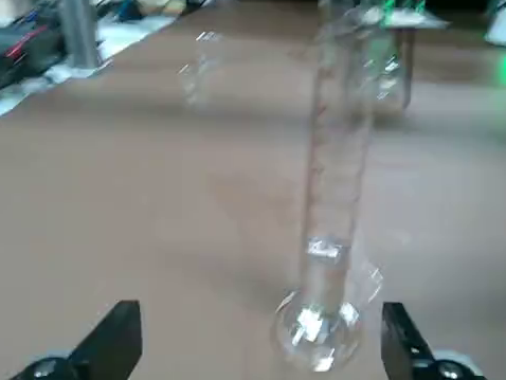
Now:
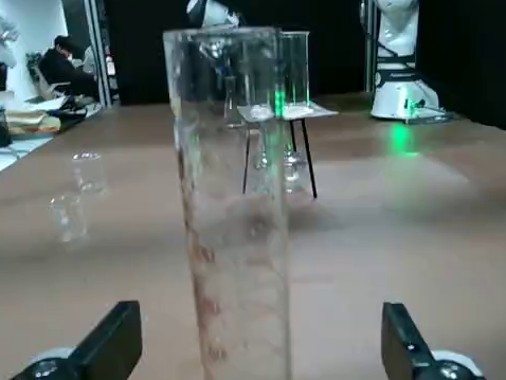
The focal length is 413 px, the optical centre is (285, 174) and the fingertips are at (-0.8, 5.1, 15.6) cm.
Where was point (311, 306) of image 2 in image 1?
[383, 188]
